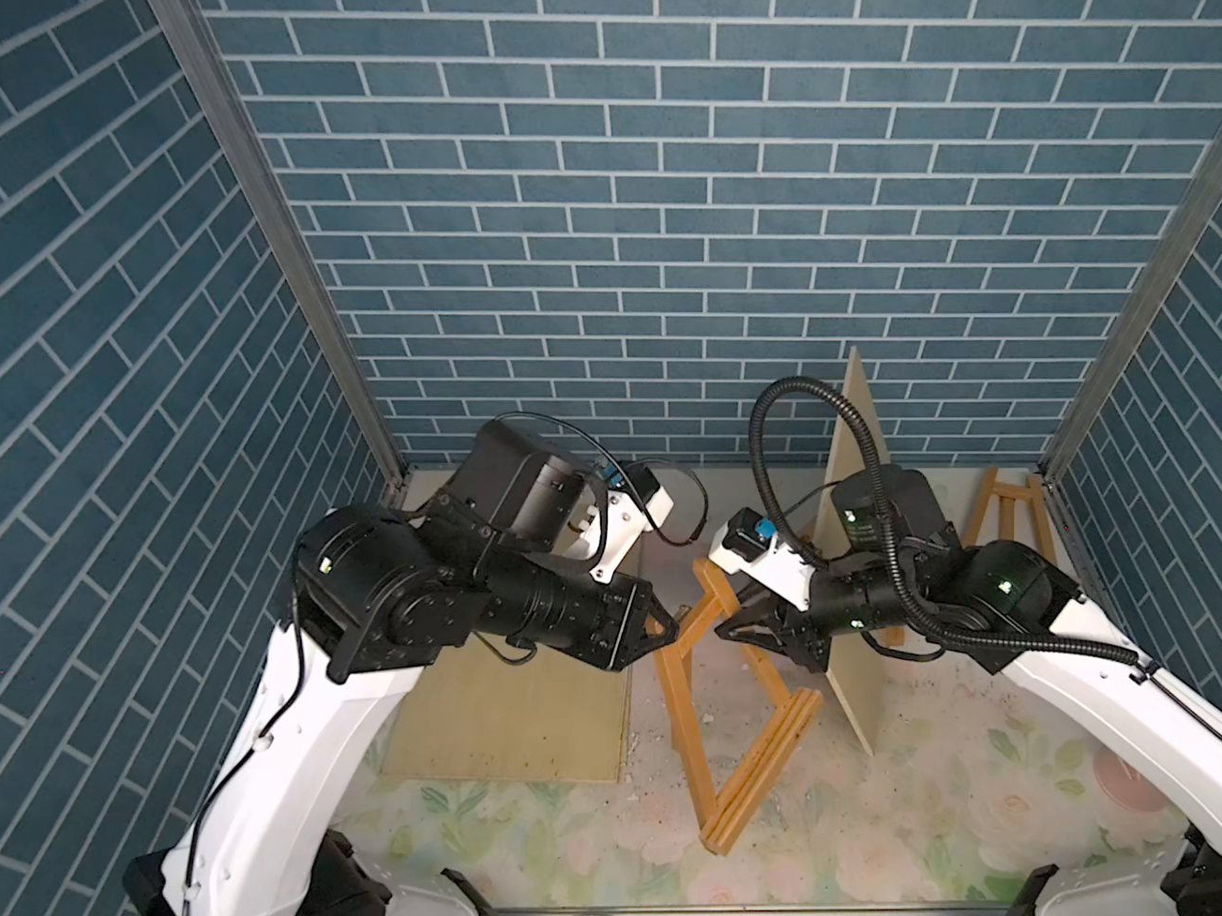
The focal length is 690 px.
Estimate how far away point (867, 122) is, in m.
0.83
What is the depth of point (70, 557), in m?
0.61
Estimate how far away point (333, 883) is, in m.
0.44
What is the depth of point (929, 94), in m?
0.81
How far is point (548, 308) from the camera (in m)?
1.02
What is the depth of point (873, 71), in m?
0.79
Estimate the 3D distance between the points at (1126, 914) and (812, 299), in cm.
81.3
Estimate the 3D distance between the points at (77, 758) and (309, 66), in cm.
76.1
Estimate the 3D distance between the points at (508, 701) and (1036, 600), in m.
0.70
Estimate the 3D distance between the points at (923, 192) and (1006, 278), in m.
0.20
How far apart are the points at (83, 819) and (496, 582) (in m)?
0.55
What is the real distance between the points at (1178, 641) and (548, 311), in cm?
101.6
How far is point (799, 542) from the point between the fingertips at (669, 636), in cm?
13.0
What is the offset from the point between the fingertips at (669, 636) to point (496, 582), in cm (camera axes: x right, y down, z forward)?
-9.7, -5.5, -14.8
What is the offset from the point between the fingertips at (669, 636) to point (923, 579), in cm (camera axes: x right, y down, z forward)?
18.5, -5.1, -6.8
